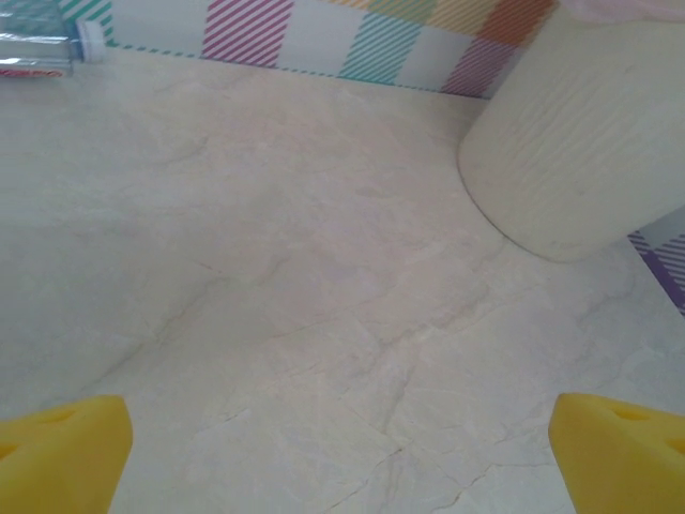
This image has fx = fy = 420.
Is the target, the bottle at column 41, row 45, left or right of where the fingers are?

Left.

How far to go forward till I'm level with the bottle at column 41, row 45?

0.312 meters from the fingertips.

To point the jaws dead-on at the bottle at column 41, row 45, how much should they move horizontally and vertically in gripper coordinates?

Move the gripper 0.240 meters to the left and 0.080 meters up.

